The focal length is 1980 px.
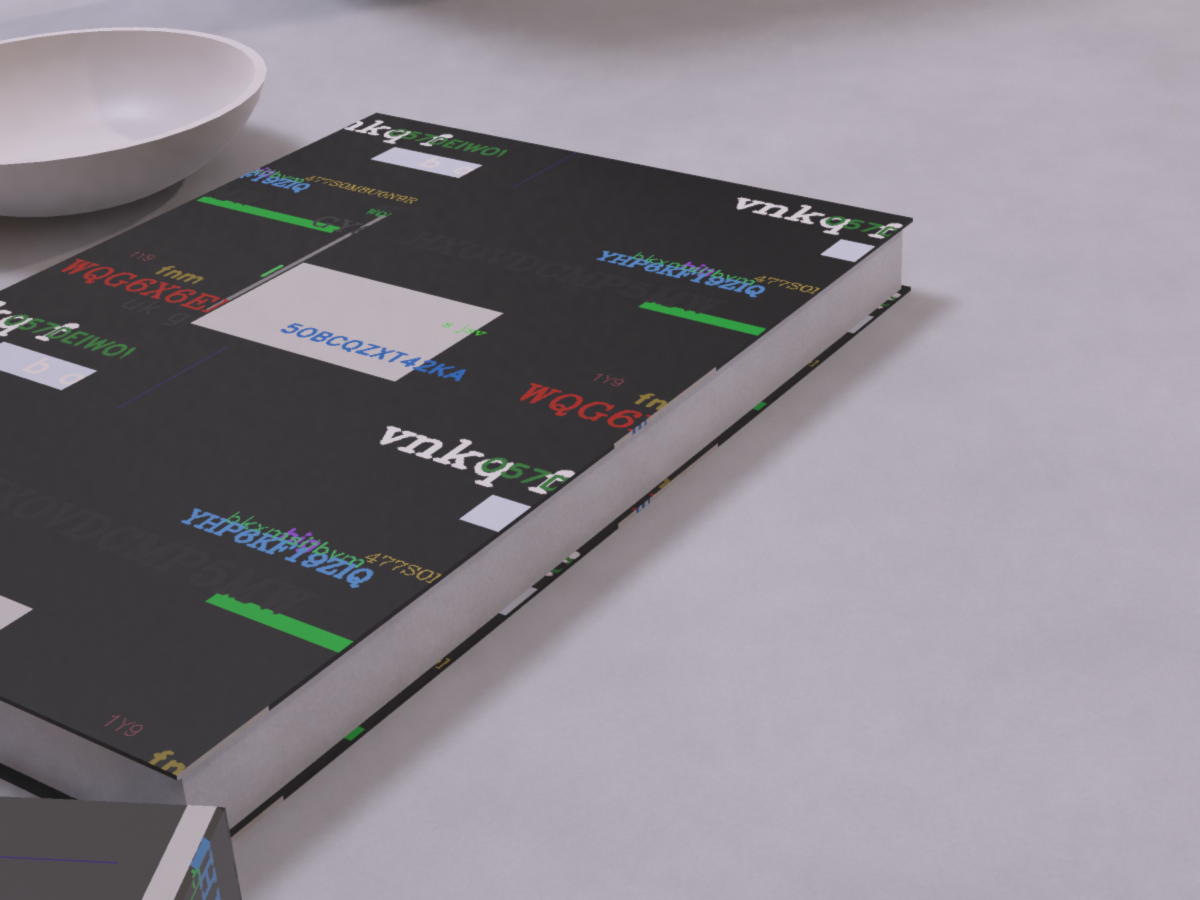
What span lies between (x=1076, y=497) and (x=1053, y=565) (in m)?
0.025

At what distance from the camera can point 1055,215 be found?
0.497 meters

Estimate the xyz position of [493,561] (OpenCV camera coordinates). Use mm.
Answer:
(-19, 19, 345)

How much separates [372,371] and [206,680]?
10.6 centimetres

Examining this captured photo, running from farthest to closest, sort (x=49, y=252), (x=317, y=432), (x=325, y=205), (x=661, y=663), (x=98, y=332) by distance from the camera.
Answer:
(x=49, y=252)
(x=325, y=205)
(x=98, y=332)
(x=317, y=432)
(x=661, y=663)

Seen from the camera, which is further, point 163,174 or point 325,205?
point 163,174

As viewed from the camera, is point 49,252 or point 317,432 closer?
point 317,432

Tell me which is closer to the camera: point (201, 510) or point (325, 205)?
point (201, 510)

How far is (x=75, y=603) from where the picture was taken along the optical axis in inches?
12.92

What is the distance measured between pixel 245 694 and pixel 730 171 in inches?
10.71

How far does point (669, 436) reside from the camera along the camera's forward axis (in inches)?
15.21

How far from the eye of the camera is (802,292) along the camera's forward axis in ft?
1.380

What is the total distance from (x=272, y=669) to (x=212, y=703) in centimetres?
1.2

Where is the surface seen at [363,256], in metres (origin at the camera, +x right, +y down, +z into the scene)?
(-0.054, -0.044, 0.449)

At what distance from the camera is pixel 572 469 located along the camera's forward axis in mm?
359

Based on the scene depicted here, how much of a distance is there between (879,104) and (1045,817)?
0.319 metres

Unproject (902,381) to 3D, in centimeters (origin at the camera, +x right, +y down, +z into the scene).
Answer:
(6.4, -1.5, 42.2)

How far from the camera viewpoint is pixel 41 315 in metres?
0.430

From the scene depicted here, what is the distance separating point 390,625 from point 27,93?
1.046ft

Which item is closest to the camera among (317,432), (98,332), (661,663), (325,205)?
(661,663)

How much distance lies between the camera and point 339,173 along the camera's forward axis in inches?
19.54

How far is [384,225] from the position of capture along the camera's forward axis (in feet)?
1.526

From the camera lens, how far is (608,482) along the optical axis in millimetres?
371
